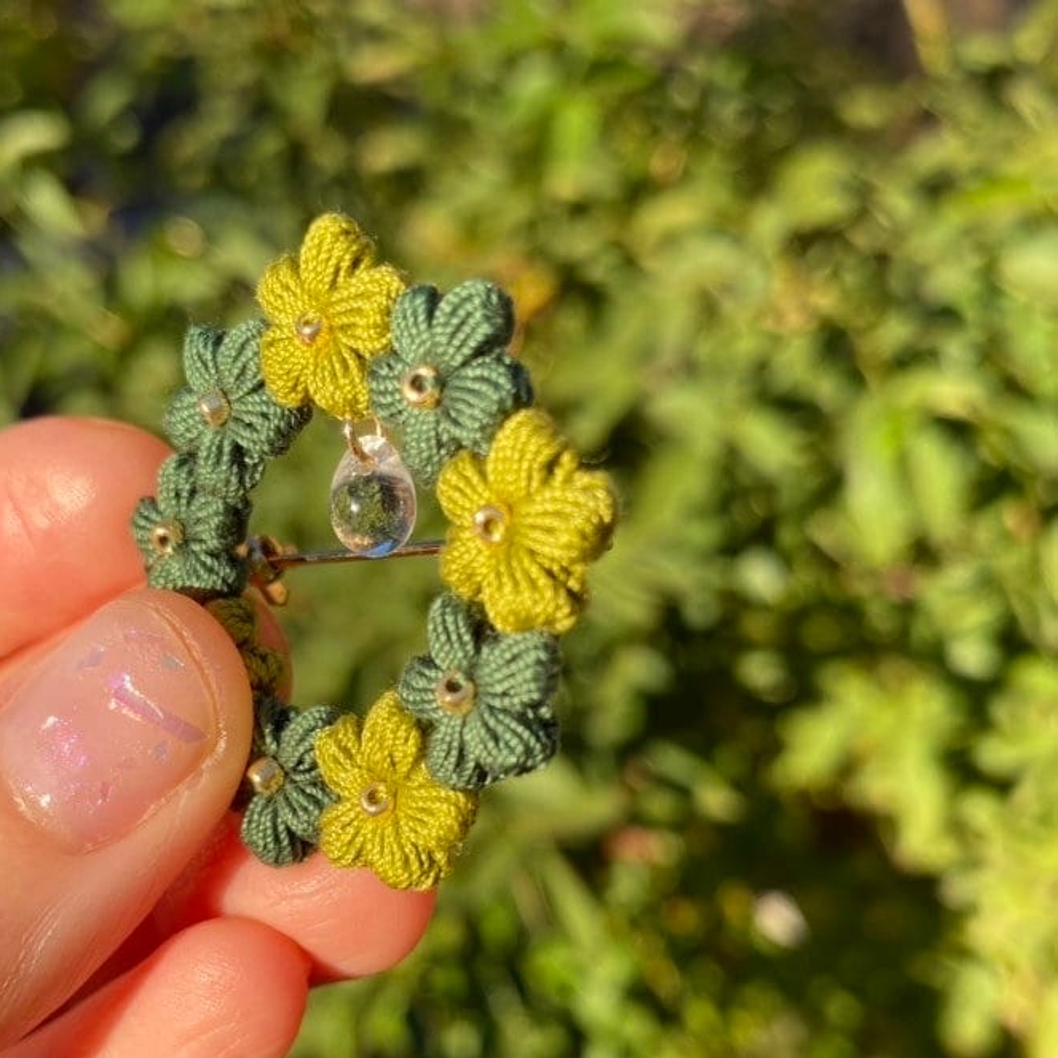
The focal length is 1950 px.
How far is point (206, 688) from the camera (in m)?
0.121
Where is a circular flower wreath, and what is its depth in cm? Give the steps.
Pixel: (482, 559)
Edges: (343, 219), (425, 884)
Size in pixels = √((425 − 343)² + (884 − 219)²) = 670 px
True size ≈ 4.1 cm
Depth = focal length × true size / size in pixels = 1950 × 4.1 / 670 = 11.9 cm
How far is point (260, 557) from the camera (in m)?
0.132
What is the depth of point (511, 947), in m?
0.184
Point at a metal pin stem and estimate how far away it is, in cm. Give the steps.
Pixel: (283, 559)
Edges: (248, 568), (444, 546)
Size in pixels = √((444 − 248)² + (568 − 546)²) = 197 px
True size ≈ 1.3 cm
Depth = focal length × true size / size in pixels = 1950 × 1.3 / 197 = 12.9 cm
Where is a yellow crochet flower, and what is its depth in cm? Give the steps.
Pixel: (524, 527)
Edges: (522, 412), (524, 631)
Size in pixels = √((524 − 522)² + (631 − 412)²) = 219 px
True size ≈ 1.3 cm
Depth = focal length × true size / size in pixels = 1950 × 1.3 / 219 = 11.6 cm
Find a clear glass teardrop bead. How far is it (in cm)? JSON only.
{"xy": [372, 497], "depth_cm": 12.1}
